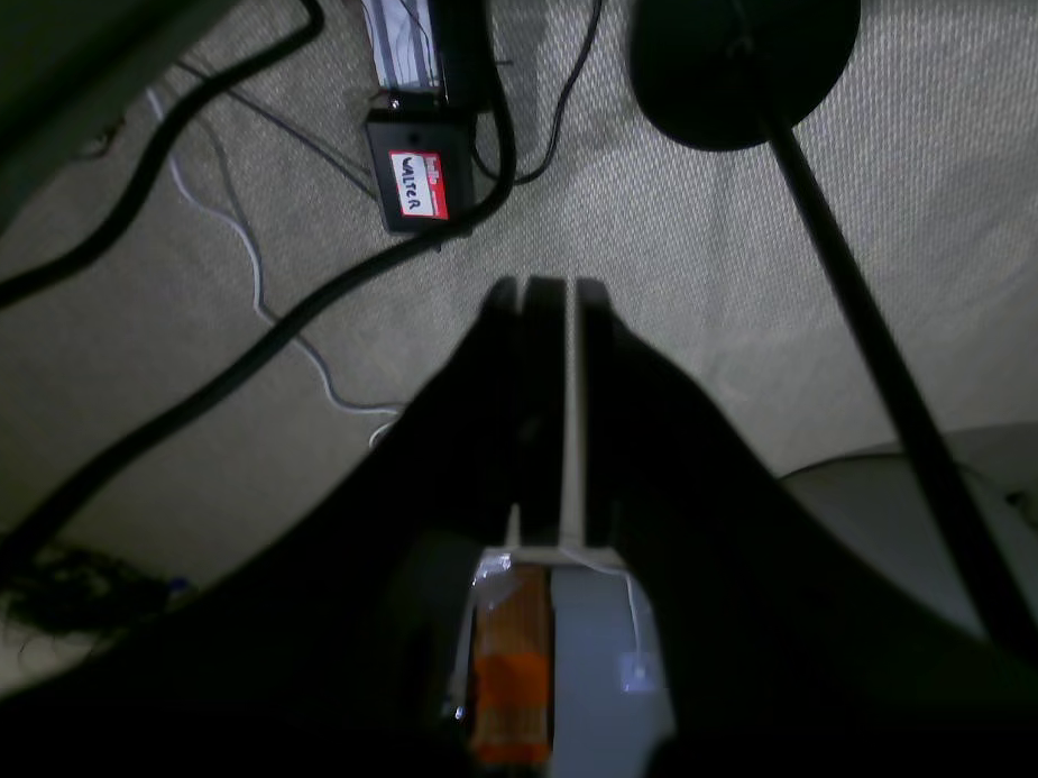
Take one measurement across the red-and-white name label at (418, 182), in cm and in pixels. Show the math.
Actual span ≈ 6.4 cm
Edges: (414, 152), (424, 217)
Span in the image = √((424 - 414)² + (217 - 152)²) = 66 px
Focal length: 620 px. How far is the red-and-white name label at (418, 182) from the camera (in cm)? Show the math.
Depth = focal length · actual span / span in the image = 620 · 6.4 / 66 = 60.1 cm
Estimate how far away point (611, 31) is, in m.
0.617
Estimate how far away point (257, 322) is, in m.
0.873
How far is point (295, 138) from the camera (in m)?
0.673
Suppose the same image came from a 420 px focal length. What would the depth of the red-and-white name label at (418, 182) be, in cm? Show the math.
Depth = focal length · actual span / span in the image = 420 · 6.4 / 66 = 40.7 cm
